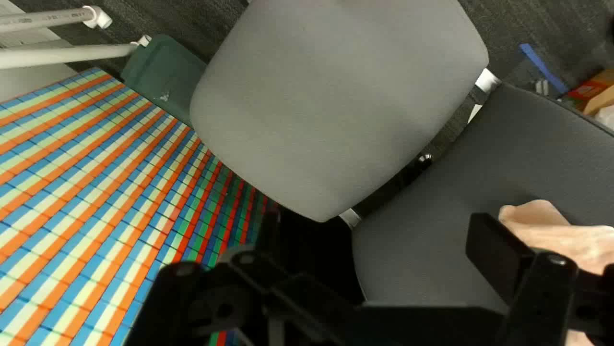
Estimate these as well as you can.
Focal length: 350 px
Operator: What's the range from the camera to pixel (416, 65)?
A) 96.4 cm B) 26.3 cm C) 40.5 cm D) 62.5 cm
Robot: D) 62.5 cm
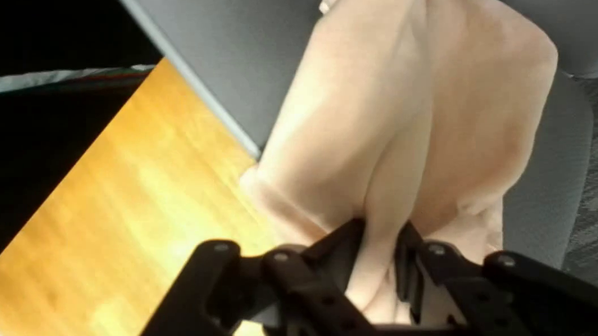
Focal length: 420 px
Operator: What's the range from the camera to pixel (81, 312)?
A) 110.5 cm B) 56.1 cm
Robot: B) 56.1 cm
